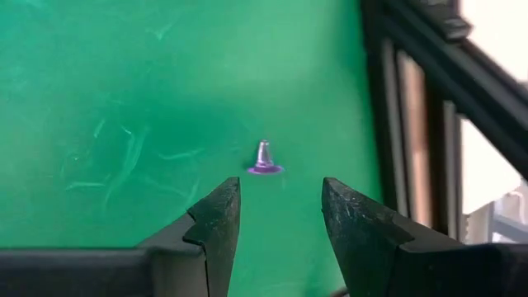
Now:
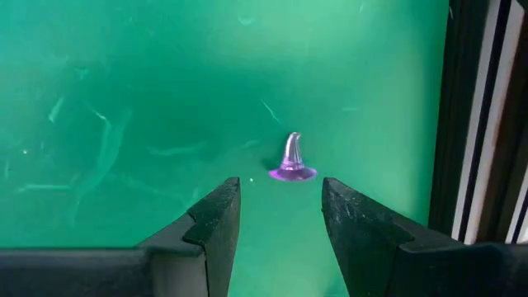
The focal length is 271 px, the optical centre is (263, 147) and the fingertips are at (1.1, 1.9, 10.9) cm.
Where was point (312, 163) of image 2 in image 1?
[280, 162]
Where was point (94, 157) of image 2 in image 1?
[121, 161]
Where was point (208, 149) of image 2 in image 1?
[202, 154]
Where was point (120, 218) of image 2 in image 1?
[138, 209]
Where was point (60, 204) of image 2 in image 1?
[96, 197]
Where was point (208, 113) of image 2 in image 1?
[201, 128]
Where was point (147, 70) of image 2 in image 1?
[159, 99]
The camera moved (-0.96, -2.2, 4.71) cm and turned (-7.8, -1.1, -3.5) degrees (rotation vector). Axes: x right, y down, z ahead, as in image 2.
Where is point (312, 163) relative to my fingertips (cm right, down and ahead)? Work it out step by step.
Match in image 1: (280, 162)
Lens distortion: small
Without the rotation = (280, 162) rotated by (7.8, 1.1, 3.5) degrees = (285, 126)
Shift in y = 126 - 163 = -37 px
Pixels from centre = 126 - 147 = -21 px
Depth = (focal length * move down - pixels from centre * move ahead) / shift = (271 * (-2.2) - (-21) * 4.71) / (-37) = (-596.2 - (-98.91)) / (-37) = -497.29 / (-37) = 13.4 cm
Right of the camera = (x - centre x) * depth / focal length = (312 - 263) * 13.4 / 271 = 2.4 cm
Down from the camera = (y - centre y) * depth / focal length = (163 - 147) * 13.4 / 271 = 0.8 cm
Offset = (right, down, depth) - fingertips = (2.4, 0.8, 13.4) - (1.1, 1.9, 10.9) = (1.3, -1.1, 2.5) cm
Would closing now pinch that exact spot? no
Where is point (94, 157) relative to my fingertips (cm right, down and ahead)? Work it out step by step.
Match in image 1: (121, 161)
Lens distortion: small
Without the rotation = (121, 161) rotated by (7.8, 1.1, 3.5) degrees = (128, 116)
Shift in y = 116 - 157 = -41 px
Pixels from centre = 116 - 147 = -31 px
Depth = (focal length * move down - pixels from centre * move ahead) / shift = (271 * (-2.2) - (-31) * 4.71) / (-41) = (-596.2 - (-146.01)) / (-41) = -450.19 / (-41) = 11.0 cm
Right of the camera = (x - centre x) * depth / focal length = (94 - 263) * 11.0 / 271 = -6.9 cm
Down from the camera = (y - centre y) * depth / focal length = (157 - 147) * 11.0 / 271 = 0.4 cm
Offset = (right, down, depth) - fingertips = (-6.9, 0.4, 11.0) - (1.1, 1.9, 10.9) = (-8.0, -1.5, 0.1) cm
Would closing now pinch that exact spot? no
